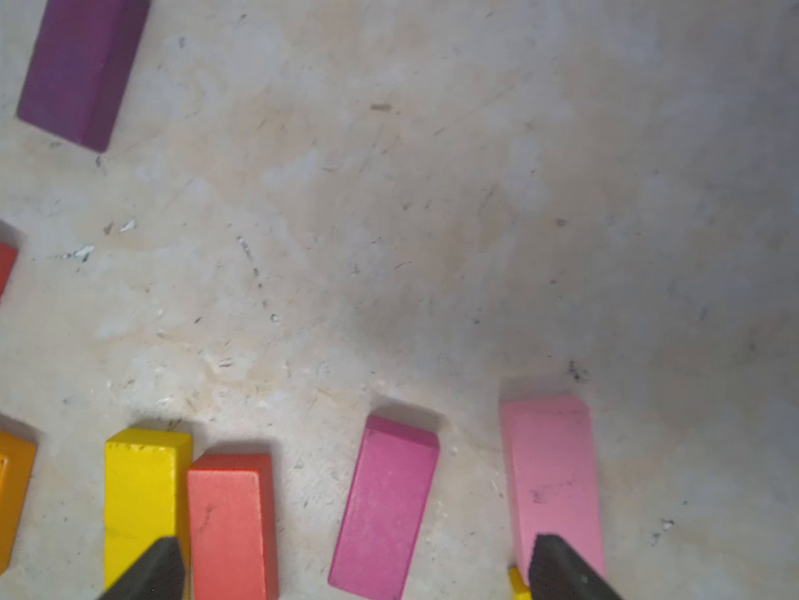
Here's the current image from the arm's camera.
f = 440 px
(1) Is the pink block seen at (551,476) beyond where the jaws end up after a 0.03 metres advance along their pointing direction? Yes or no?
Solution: yes
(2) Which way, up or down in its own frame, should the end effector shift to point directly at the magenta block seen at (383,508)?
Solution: For pointing at the magenta block seen at (383,508), the required vertical shift in the gripper's frame is down.
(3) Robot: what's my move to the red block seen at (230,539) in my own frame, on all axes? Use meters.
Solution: That's 0.051 metres to the left, 0.067 metres down and 0.047 metres forward.
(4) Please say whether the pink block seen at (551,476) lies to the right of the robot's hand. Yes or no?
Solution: yes
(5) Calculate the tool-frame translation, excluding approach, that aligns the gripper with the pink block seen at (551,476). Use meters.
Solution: Aligning the claw with the pink block seen at (551,476) in the end effector's frame takes 0.065 metres to the right and 0.036 metres down.
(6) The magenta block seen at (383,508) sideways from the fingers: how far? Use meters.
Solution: 0.007 metres to the right.
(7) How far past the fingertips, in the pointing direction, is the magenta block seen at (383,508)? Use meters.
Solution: 0.048 metres or so.
